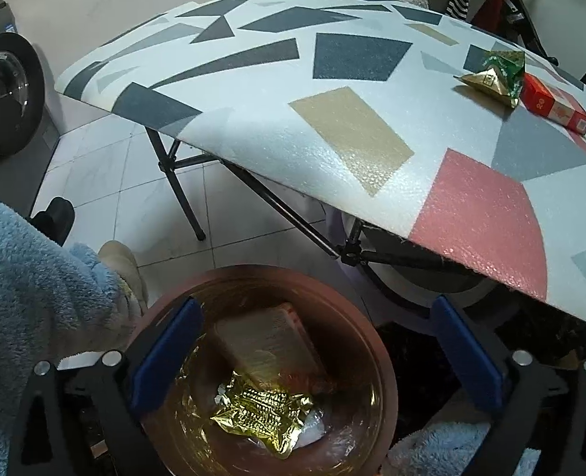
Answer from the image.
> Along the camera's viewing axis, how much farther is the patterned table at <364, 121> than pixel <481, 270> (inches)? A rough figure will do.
Just about 2 inches.
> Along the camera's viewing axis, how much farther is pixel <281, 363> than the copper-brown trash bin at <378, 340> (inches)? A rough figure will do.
Just about 5 inches.
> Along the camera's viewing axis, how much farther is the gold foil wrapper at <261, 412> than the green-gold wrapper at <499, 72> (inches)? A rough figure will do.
Just about 8 inches.
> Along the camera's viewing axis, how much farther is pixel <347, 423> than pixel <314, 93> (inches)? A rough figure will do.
Just about 6 inches.
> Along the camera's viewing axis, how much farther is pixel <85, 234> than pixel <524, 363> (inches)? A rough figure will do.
Just about 27 inches.
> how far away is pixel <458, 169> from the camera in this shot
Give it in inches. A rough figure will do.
Looks like 6 inches.
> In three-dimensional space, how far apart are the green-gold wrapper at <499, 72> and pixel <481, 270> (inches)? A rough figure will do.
Close to 8 inches.
